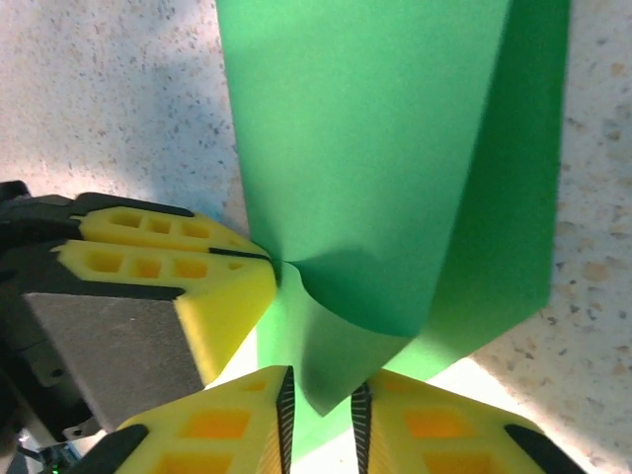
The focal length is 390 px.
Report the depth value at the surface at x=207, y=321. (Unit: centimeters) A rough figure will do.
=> 11
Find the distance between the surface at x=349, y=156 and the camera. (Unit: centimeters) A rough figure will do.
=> 11
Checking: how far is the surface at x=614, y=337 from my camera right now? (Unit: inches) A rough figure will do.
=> 3
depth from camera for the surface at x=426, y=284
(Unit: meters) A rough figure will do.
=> 0.10
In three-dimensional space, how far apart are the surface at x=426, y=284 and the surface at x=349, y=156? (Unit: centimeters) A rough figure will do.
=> 4
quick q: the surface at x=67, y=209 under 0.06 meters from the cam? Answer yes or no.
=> no
